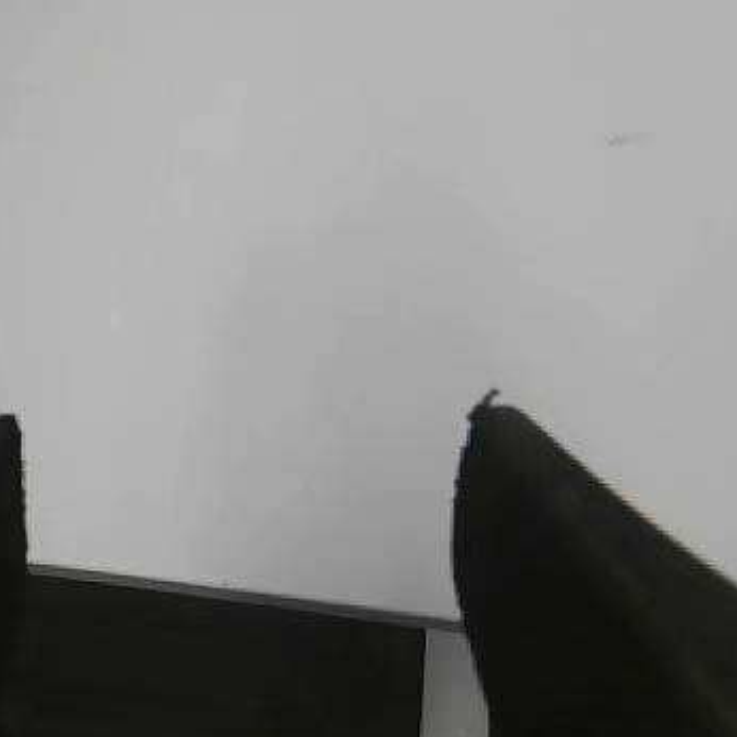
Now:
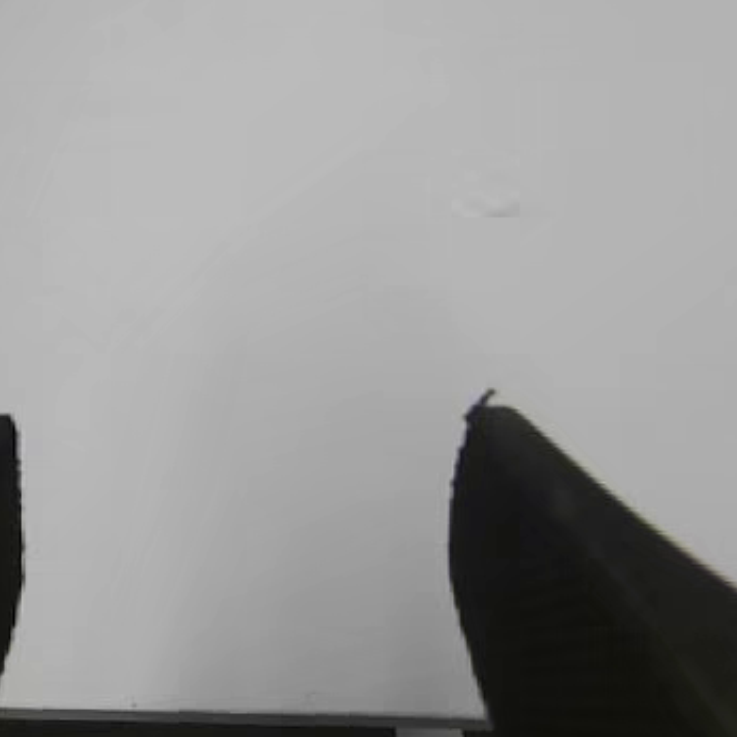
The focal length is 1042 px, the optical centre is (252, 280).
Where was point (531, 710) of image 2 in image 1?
on the gripper
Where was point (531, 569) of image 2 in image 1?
on the gripper
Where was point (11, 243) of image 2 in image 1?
[127, 124]
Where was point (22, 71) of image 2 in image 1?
out of view
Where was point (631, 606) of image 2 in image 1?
on the gripper
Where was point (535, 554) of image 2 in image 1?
on the gripper
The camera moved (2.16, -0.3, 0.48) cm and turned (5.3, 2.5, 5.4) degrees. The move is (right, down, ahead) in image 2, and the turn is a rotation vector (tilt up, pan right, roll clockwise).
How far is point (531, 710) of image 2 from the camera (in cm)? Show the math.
In image 1: it moves with the camera, so can't triangulate
Depth by eye ≈ 9.7 cm
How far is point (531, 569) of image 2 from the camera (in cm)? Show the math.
In image 1: it moves with the camera, so can't triangulate
Depth by eye ≈ 9.6 cm
